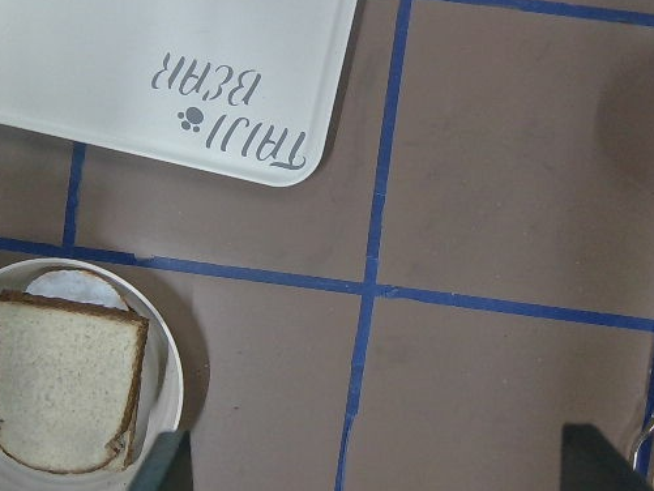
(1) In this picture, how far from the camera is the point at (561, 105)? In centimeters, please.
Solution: About 47.5 cm from the camera.
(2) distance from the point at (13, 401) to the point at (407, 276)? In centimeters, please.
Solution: Roughly 31.6 cm.
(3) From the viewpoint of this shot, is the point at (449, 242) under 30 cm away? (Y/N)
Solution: N.
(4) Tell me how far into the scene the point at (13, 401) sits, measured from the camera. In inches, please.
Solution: Maybe 18.2 in.
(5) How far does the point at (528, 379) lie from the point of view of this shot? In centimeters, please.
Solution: Around 49.0 cm.
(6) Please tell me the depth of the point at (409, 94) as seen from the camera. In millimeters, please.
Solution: About 476 mm.
